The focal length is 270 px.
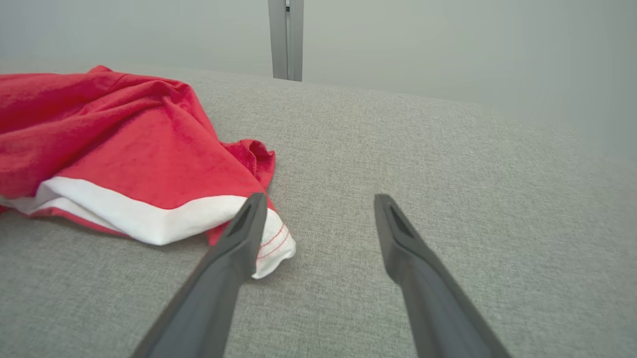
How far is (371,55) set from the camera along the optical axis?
24.53 inches

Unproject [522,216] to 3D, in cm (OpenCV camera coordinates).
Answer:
(15.4, 2.9, 20.8)

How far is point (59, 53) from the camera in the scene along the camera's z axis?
729 millimetres

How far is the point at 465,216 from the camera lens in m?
0.202

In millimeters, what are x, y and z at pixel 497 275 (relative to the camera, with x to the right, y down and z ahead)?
(110, 59, 170)

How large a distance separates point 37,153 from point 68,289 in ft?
0.311

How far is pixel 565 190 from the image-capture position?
0.236m

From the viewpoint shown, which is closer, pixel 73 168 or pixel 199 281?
pixel 199 281

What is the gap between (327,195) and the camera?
20.6 centimetres

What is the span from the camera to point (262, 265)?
148mm

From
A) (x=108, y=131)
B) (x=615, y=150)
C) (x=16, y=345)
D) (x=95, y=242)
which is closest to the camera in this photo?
(x=16, y=345)

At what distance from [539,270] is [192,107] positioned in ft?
0.938

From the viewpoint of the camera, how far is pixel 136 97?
8.86 inches

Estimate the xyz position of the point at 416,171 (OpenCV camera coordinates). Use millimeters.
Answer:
(83, -7, 236)

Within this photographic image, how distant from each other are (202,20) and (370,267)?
2.287ft

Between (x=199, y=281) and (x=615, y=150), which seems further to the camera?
(x=615, y=150)

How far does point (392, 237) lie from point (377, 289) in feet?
0.282

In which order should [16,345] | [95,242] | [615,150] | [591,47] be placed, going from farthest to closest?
[591,47]
[615,150]
[95,242]
[16,345]

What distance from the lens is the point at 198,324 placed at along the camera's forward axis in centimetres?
5.8

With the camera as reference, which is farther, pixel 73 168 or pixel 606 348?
pixel 73 168

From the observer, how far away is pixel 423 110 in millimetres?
331

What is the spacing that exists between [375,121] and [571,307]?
0.213m

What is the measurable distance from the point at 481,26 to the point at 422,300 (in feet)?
2.192
